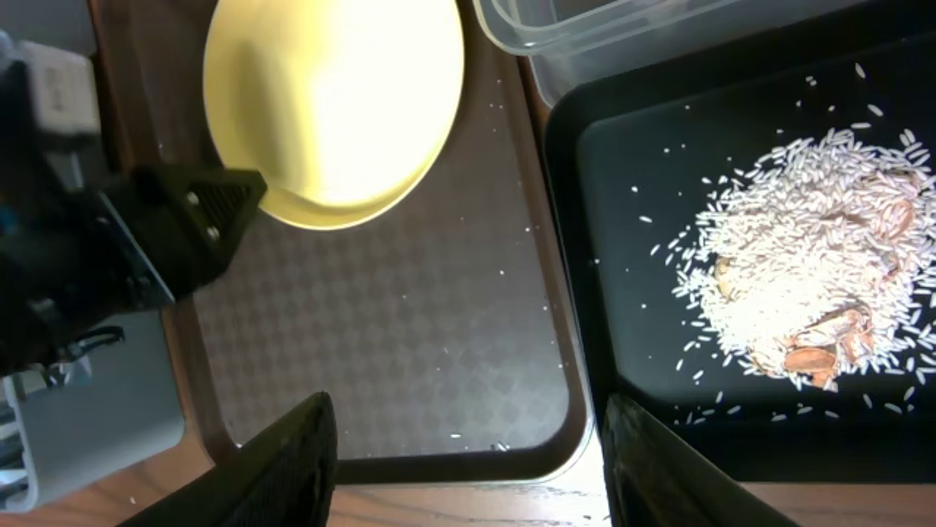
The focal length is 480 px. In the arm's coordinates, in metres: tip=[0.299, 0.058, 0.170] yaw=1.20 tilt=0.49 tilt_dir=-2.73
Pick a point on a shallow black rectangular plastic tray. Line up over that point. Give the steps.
Shallow black rectangular plastic tray: pixel (710, 101)
Going straight down, the gripper lands at: (574, 304)
Gap right in the picture: about 0.060 m
Gap up in the picture: about 0.102 m
Picture right, in the arm's axes = (cos(yaw), sin(yaw)) = (cos(1.20), sin(1.20)) = (0.362, 0.932)
Picture up, in the arm's axes = (-sin(yaw), cos(yaw)) = (-0.932, 0.362)
Move = gap right * picture right + gap up * picture up = 0.060 * (0.362, 0.932) + 0.102 * (-0.932, 0.362) = (-0.073, 0.093) m
Target = tip + move = (0.299, 0.058) + (-0.073, 0.093) = (0.226, 0.151) m
Distance to move = sqrt((-0.073)^2 + 0.093^2) = 0.118 m
Already lined up (within 0.02 m)? 0.118 >= 0.02, so no
